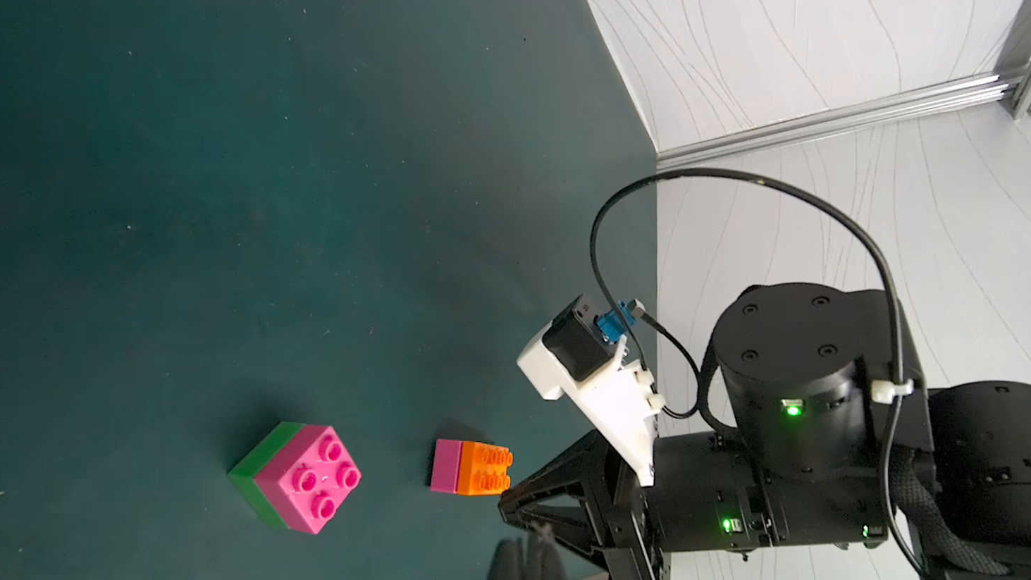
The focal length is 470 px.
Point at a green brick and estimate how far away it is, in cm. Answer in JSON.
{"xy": [244, 472], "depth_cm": 20.9}
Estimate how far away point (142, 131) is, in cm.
19.6
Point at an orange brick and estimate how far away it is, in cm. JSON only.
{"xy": [483, 464], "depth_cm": 33.2}
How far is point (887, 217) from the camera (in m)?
0.781
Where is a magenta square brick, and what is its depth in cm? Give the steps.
Location: (309, 476)
Edge pixels: (281, 448), (339, 506)
Size in the image = sqrt((339 - 281)**2 + (506 - 448)**2) = 82 px
Physical size ~ 3.5 cm
Distance from the camera = focal length * physical size / size in the image = 470 * 3.5 / 82 = 20.1 cm
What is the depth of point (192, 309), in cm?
20.6
